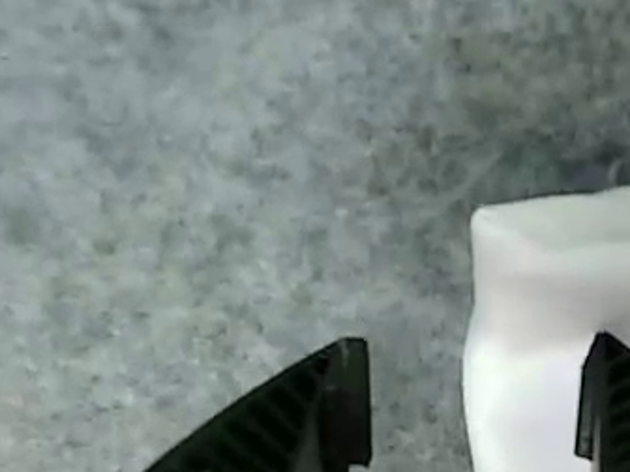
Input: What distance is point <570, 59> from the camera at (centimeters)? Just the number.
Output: 11.2
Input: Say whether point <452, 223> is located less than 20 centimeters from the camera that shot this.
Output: Yes.
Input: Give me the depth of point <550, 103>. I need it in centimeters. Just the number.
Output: 11.5
